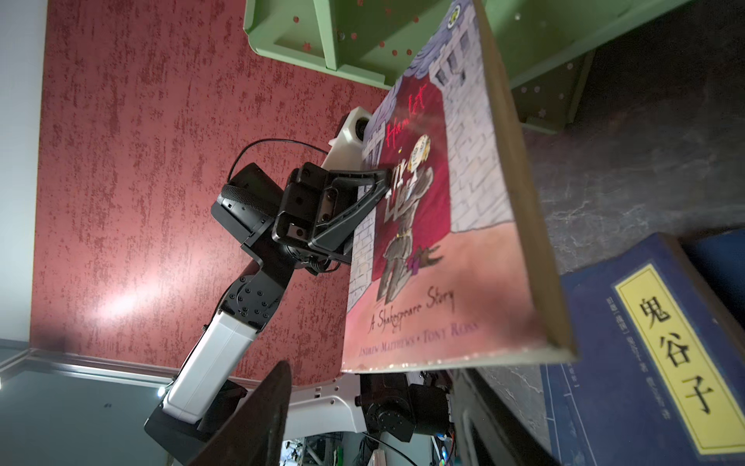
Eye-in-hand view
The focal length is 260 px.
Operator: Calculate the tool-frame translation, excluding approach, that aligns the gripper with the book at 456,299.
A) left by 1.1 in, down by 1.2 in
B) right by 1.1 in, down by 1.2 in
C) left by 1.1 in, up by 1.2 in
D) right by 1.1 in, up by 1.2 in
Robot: D) right by 1.1 in, up by 1.2 in
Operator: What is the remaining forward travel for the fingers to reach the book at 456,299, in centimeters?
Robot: 0.5 cm
